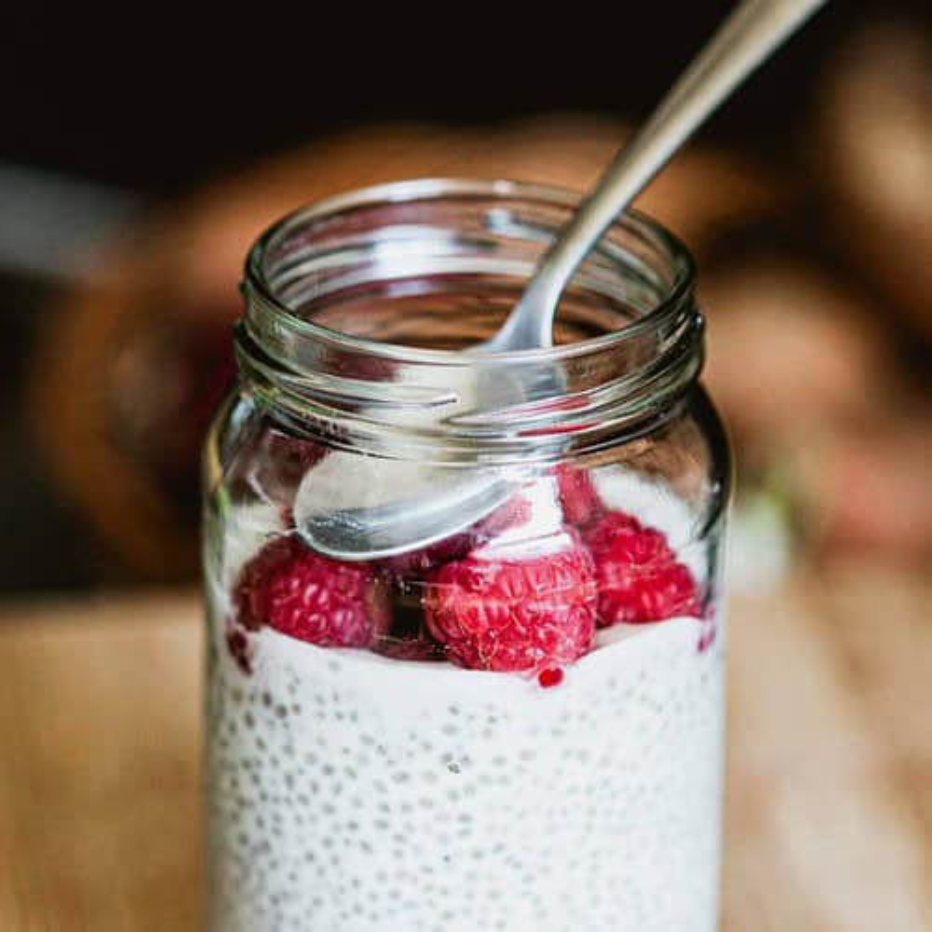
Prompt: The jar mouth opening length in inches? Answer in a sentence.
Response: My estimate is 2.3 in.

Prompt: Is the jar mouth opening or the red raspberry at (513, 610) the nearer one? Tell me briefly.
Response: Going with the red raspberry.

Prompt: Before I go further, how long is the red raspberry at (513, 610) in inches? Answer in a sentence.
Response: I'd put the red raspberry at (513, 610) at 0.8 in.

